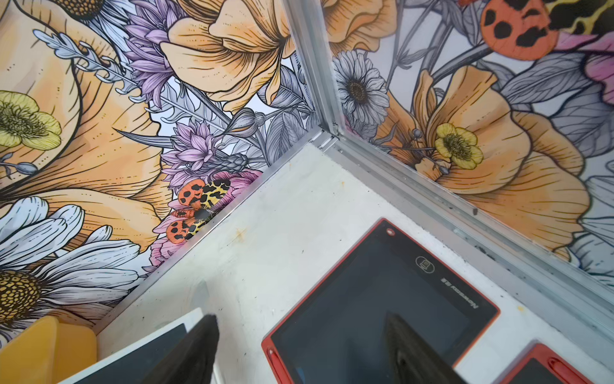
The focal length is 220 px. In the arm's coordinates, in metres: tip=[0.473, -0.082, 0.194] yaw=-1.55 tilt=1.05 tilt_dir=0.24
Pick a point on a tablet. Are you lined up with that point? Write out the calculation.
Tablet: pixel (325, 344)
Spot straight below the gripper: (360, 335)
Gap right in the picture ≈ -0.042 m
Gap up in the picture ≈ -0.008 m
Picture right, in the arm's axes = (cos(yaw), sin(yaw)) = (cos(-1.55), sin(-1.55)) = (0.021, -1.000)
Picture up, in the arm's axes = (-sin(yaw), cos(yaw)) = (1.000, 0.021)
Move = gap right * picture right + gap up * picture up = -0.042 * (0.021, -1.000) + (-0.008) * (1.000, 0.021) = (-0.009, 0.042) m
Target = tip + move = (0.473, -0.082) + (-0.009, 0.042) = (0.464, -0.040) m
Distance to move = sqrt((-0.009)^2 + 0.042^2) = 0.043 m
Lined up (within 0.02 m)? 0.043 >= 0.02, so no
